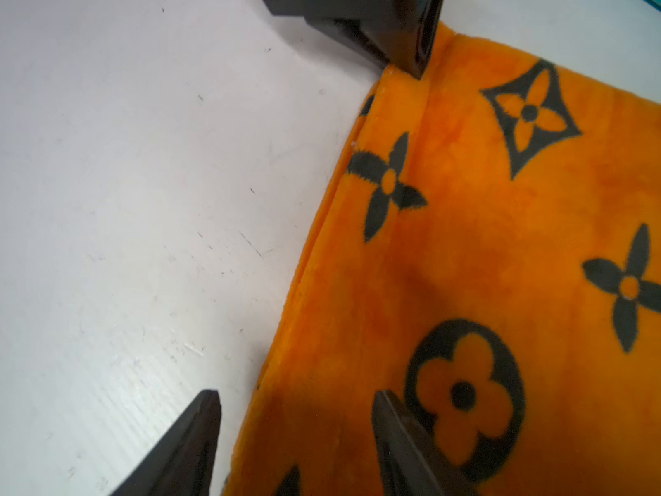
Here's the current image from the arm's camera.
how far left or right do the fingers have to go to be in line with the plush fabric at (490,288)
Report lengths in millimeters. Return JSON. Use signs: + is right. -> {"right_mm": 93}
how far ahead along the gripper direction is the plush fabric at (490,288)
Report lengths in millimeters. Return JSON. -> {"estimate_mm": 48}
